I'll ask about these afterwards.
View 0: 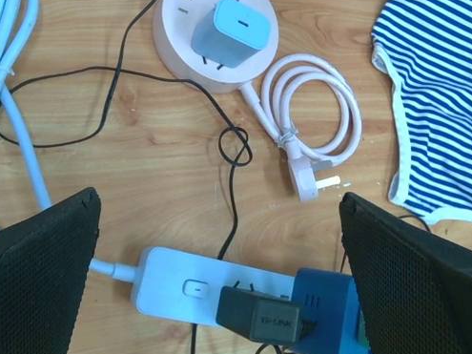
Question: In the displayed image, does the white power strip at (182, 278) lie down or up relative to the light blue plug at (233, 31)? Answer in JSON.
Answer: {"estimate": "down"}

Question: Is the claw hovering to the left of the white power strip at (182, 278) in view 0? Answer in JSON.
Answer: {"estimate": false}

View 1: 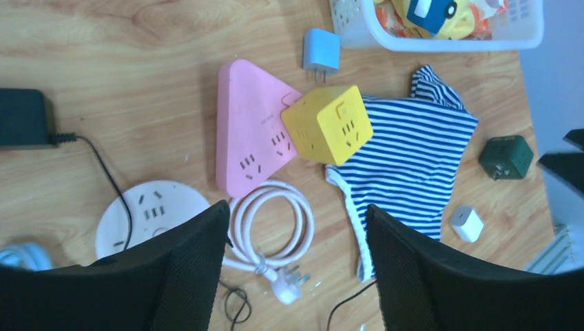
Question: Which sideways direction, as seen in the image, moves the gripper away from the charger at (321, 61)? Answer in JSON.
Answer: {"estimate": "left"}

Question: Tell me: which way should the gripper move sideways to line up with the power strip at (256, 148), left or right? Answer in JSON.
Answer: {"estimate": "left"}

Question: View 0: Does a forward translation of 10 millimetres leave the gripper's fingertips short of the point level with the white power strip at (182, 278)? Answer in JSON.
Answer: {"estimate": true}

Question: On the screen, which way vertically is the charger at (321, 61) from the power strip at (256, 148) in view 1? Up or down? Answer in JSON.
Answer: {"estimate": "up"}

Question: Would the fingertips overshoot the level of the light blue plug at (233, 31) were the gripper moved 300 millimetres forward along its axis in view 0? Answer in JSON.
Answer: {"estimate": true}

